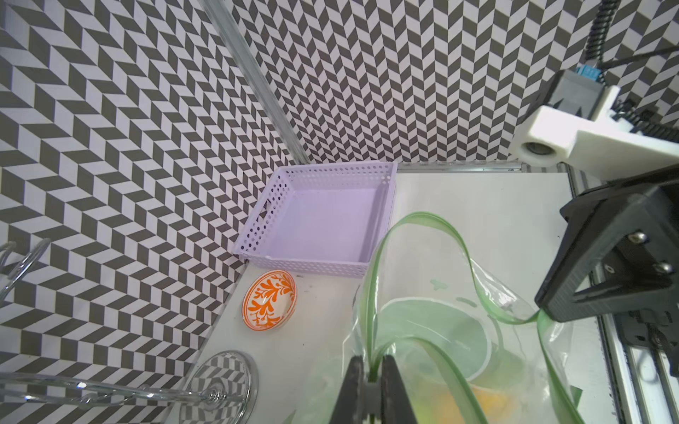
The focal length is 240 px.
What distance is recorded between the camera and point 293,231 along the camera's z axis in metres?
0.587

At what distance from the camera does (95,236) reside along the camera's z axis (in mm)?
362

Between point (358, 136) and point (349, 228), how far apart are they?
0.256 meters

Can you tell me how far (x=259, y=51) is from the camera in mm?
540

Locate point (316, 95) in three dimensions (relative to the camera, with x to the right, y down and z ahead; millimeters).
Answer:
(-103, -304, 583)

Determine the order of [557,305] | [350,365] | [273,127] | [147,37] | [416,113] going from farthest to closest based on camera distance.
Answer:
[273,127]
[416,113]
[147,37]
[557,305]
[350,365]

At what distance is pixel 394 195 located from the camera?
552 mm

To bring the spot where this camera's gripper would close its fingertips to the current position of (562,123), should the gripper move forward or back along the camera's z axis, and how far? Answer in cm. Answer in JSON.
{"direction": "forward", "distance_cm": 4.8}

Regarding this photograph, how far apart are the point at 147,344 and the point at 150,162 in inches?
12.10

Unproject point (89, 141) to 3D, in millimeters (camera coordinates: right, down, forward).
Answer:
(-395, -117, 348)

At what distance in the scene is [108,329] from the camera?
38.3 centimetres

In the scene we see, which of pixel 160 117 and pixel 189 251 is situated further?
pixel 189 251

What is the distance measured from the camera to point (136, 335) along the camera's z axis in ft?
1.364

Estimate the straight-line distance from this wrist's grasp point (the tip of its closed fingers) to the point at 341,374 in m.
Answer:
0.353

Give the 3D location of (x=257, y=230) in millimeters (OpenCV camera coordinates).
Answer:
(-239, 10, 564)

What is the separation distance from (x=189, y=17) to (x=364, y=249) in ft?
1.763

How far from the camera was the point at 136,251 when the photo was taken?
1.337 feet

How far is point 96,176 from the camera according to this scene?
357 millimetres

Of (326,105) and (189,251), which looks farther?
(326,105)

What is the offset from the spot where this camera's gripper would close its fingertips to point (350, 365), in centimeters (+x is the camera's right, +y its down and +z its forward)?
(-0.3, -0.4, -1.0)

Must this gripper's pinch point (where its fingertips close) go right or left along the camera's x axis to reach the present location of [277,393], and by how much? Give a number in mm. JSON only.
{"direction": "left", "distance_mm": 142}

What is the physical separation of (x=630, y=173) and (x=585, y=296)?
8.2cm

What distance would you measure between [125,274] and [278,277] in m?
0.247

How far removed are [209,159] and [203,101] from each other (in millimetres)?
110

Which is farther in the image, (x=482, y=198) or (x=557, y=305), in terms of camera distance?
(x=482, y=198)

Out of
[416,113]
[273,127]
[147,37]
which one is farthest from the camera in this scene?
[273,127]

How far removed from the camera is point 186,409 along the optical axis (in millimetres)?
424
